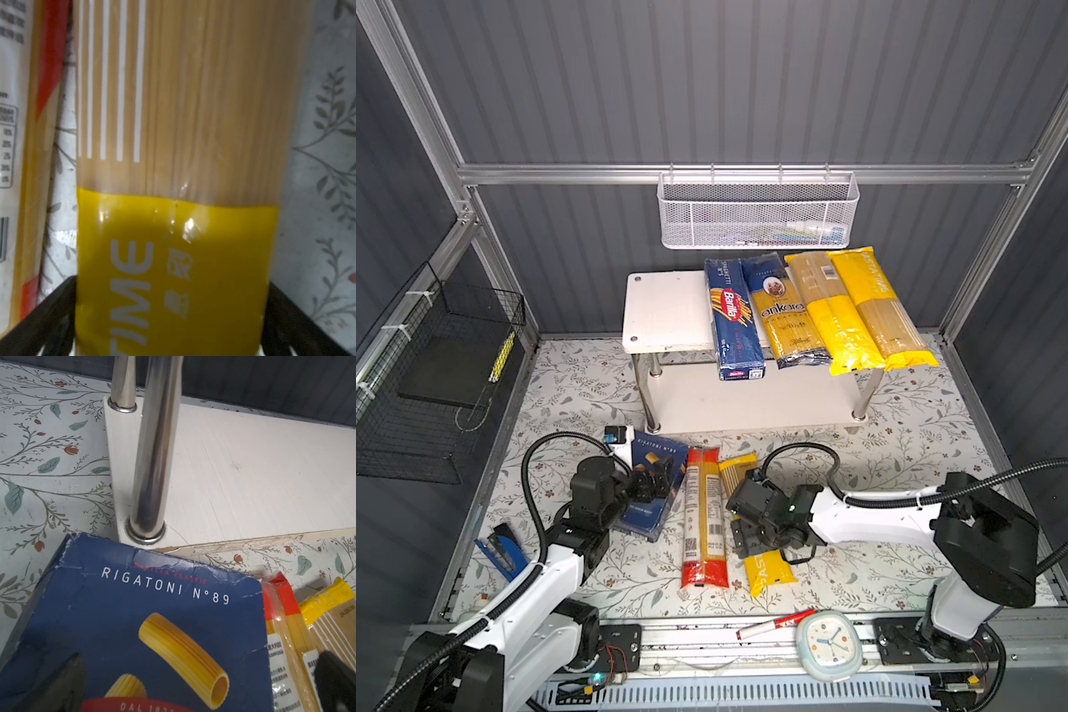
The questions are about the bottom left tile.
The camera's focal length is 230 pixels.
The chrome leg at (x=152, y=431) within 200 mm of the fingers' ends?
Yes.
